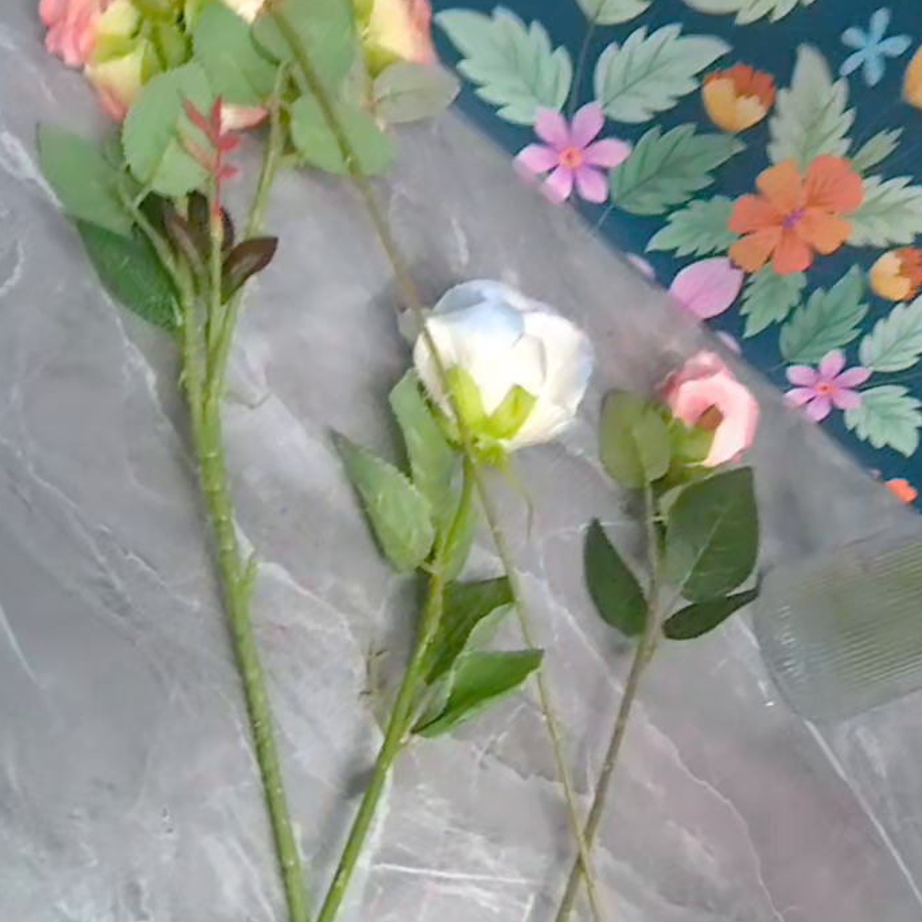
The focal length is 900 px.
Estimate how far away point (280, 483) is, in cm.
31.7
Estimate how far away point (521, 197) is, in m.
0.48
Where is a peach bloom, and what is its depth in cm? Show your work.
Position in the image: (708, 400)
Opposite edges: (685, 362), (742, 453)
Size in the image = √((742 − 685)² + (453 − 362)²) = 107 px
Real size ≈ 5.3 cm
Depth = focal length × real size / size in the image = 900 × 5.3 / 107 = 44.6 cm
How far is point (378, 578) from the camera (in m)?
0.33
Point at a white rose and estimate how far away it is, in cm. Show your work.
Position in the image: (502, 338)
Opposite edges: (423, 327), (578, 405)
Size in the image = √((578 − 423)² + (405 − 327)²) = 174 px
Real size ≈ 6.8 cm
Depth = focal length × real size / size in the image = 900 × 6.8 / 174 = 35.2 cm
